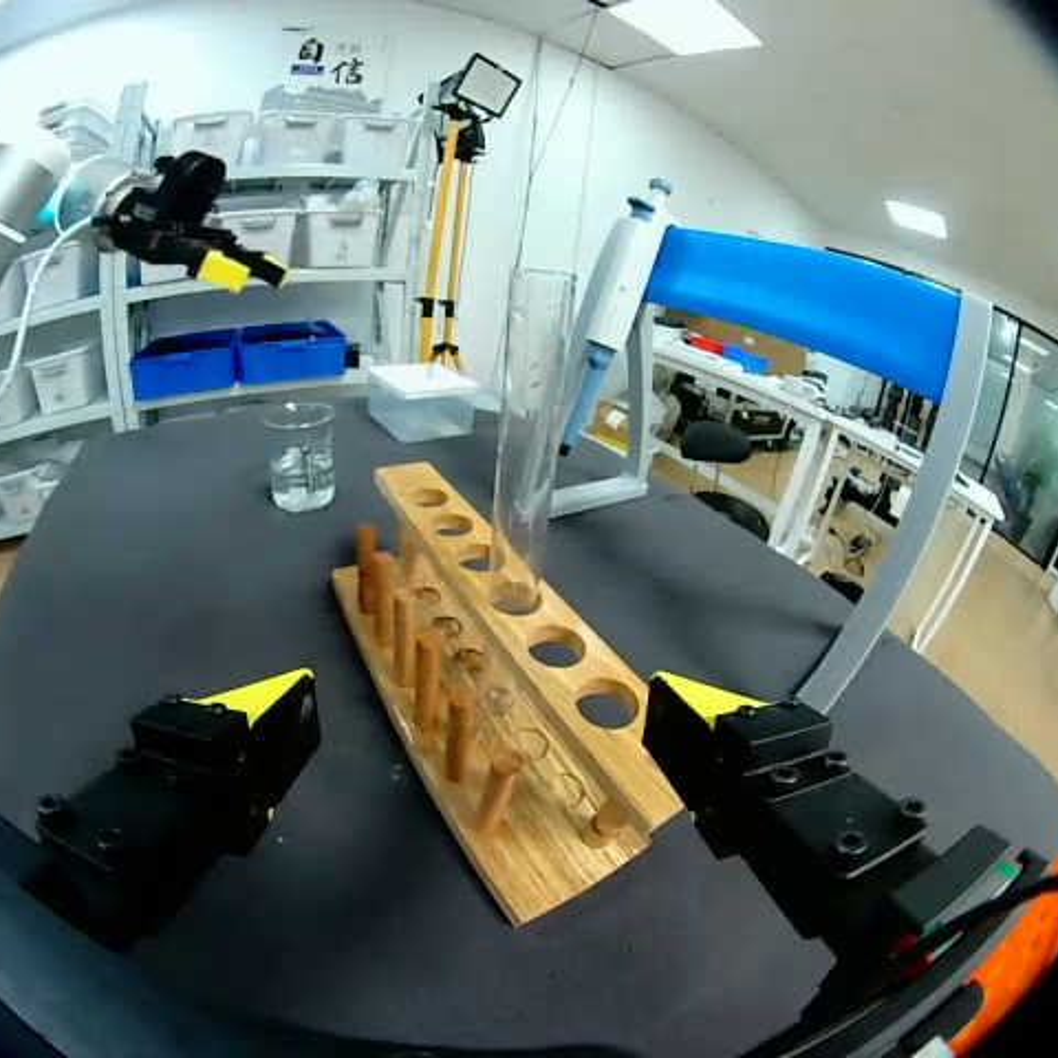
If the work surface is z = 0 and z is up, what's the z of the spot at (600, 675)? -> 86 mm
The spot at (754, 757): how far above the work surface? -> 146 mm
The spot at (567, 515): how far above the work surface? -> 0 mm
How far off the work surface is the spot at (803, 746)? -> 147 mm
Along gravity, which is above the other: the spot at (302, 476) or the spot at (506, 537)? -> the spot at (506, 537)
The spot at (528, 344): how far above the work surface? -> 184 mm
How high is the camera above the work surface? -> 206 mm
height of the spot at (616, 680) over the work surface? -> 86 mm
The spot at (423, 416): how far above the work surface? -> 32 mm
